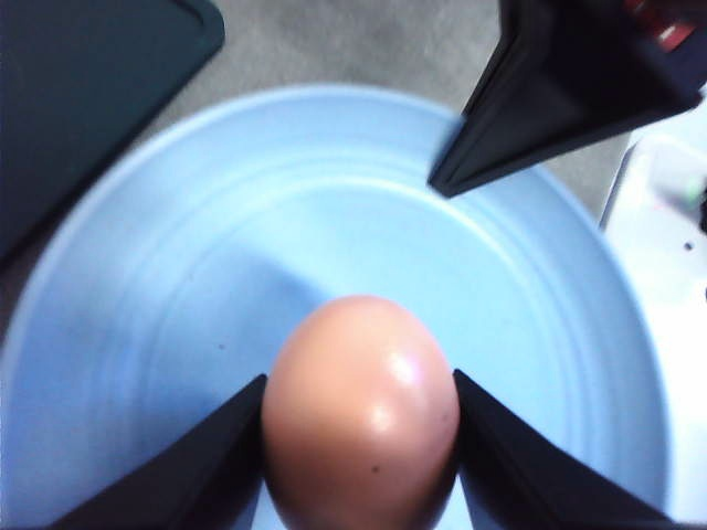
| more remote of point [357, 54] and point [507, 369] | Point [357, 54] |
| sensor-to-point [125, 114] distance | 29 cm |
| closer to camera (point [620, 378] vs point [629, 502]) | Point [629, 502] |
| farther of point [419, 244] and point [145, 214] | Point [419, 244] |
